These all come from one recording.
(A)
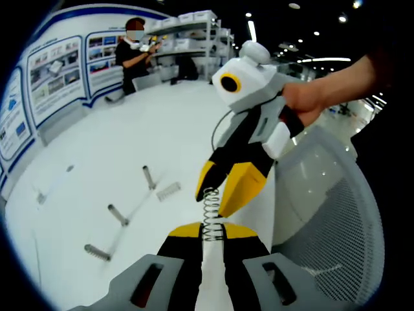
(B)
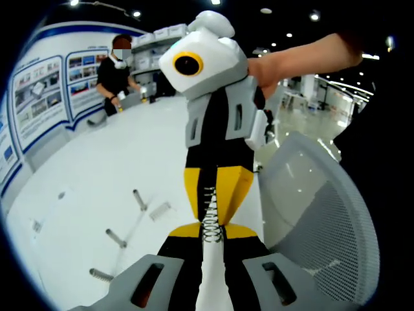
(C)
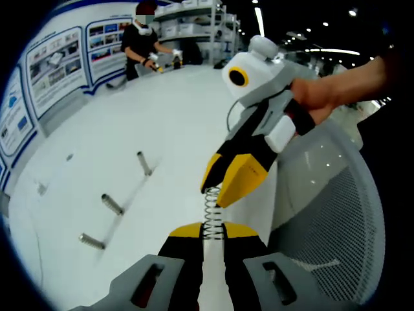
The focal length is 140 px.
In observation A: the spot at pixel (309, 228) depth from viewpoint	17.9 centimetres
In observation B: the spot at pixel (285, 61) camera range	14.0 centimetres
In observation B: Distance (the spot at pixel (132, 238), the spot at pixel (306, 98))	612.5 centimetres
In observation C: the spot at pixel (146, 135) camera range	35.2 centimetres
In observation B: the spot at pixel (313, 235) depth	15.8 centimetres
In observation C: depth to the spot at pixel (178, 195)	23.1 centimetres
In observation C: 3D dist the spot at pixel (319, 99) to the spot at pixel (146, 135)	39.3 centimetres
